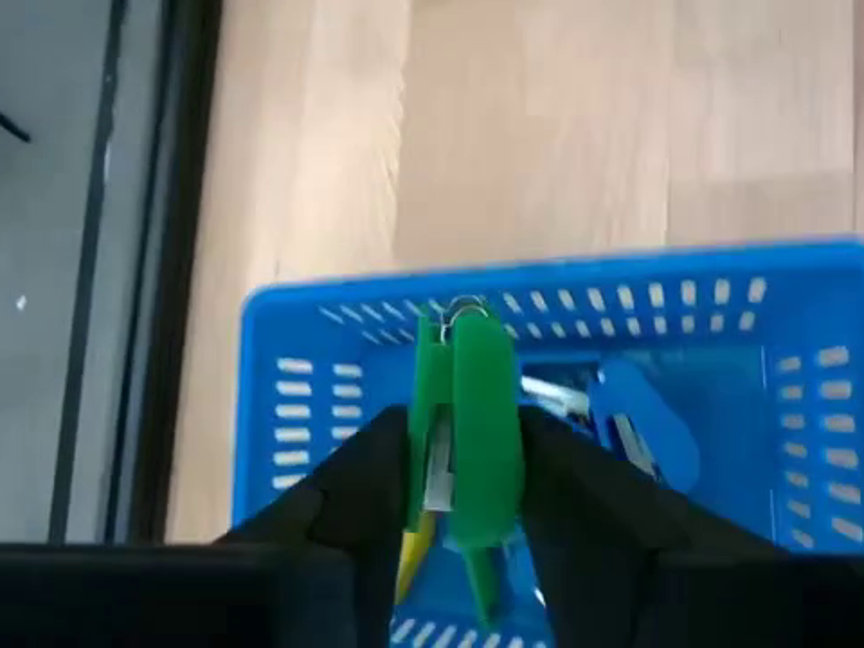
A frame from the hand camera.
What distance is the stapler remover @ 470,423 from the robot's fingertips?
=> ~0.019 m.
